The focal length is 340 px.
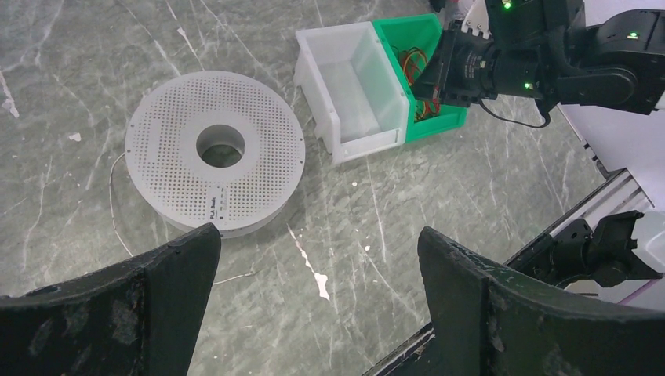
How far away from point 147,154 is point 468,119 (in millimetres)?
510

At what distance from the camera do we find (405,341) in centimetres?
45.9

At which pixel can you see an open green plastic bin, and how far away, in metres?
(439,126), 0.535 metres

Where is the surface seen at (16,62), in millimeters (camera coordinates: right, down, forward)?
(-392, -159, 418)

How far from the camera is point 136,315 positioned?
8.5cm

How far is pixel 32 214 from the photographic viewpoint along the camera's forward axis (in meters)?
0.378

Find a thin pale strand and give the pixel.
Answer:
[110, 191]

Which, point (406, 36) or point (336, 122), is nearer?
point (336, 122)

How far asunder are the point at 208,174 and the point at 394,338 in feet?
1.054

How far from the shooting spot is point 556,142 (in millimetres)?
649

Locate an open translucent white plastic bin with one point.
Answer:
[344,132]

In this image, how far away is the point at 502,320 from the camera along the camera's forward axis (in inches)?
2.96

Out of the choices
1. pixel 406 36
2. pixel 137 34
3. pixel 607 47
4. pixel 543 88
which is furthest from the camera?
pixel 406 36

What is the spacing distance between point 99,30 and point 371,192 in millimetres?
440

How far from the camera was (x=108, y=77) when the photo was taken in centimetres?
44.4

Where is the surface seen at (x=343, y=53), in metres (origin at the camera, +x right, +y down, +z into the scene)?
(0.019, -0.216, 0.534)

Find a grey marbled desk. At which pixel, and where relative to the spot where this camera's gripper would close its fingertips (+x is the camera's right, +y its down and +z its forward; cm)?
(470,188), offset (23.7, -2.0, 41.0)

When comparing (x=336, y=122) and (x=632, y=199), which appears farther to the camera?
(x=632, y=199)

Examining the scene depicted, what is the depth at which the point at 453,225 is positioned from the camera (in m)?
0.530

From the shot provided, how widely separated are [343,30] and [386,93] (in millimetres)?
108

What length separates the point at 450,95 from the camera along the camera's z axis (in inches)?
16.58
